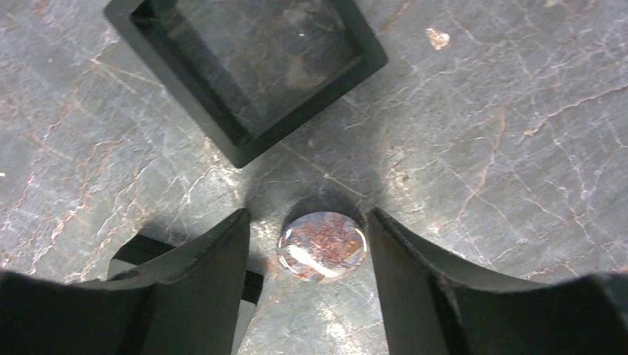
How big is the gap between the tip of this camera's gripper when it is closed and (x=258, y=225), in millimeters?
26

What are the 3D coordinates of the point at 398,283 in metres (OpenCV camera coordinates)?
(0.027, 0.033, 0.101)

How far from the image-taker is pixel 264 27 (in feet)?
0.40

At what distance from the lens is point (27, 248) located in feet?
0.54

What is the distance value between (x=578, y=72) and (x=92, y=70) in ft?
0.64

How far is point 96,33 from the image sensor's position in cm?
12.4

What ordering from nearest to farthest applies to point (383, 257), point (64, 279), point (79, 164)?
1. point (383, 257)
2. point (79, 164)
3. point (64, 279)

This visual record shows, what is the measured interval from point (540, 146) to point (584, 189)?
0.108 ft

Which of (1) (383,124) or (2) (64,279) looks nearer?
(1) (383,124)

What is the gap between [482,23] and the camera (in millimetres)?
121

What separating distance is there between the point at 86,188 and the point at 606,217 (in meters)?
0.25

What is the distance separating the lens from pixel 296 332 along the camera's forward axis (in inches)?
7.17

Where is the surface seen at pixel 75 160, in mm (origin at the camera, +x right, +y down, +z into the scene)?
(-108, -8, 144)

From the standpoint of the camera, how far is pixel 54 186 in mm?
150

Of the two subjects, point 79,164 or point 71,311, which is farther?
point 79,164

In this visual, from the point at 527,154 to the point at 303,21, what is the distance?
0.11 metres

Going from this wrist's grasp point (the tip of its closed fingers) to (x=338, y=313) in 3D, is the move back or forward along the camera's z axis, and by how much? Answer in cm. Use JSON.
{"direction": "forward", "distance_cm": 2.7}

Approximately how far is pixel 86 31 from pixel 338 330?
186 mm

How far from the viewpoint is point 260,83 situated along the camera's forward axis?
5.12 inches

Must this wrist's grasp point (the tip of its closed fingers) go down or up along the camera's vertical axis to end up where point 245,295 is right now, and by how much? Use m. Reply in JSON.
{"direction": "down", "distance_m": 0.039}

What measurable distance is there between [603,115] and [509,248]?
0.07m

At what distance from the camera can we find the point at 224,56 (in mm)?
126

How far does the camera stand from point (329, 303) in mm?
174

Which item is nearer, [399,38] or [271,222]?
[399,38]

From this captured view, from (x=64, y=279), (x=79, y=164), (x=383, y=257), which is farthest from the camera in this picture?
(x=64, y=279)

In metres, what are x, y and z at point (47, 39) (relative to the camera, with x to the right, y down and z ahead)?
(-0.105, -0.055, 0.125)

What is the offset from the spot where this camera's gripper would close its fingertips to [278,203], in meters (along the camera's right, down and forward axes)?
(-0.014, -0.005, 0.001)
